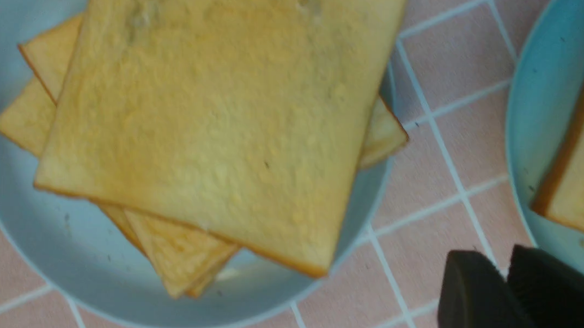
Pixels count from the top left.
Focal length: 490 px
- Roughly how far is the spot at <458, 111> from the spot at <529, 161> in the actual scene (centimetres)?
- 4.1 centimetres
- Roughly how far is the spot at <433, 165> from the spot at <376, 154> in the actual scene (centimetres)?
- 5.4 centimetres
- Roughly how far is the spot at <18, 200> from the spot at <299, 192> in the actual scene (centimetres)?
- 14.2 centimetres
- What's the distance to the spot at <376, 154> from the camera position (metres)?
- 0.202 metres
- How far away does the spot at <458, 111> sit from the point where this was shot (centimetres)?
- 24.2 centimetres
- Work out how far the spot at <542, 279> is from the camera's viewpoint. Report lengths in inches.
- 3.9 inches
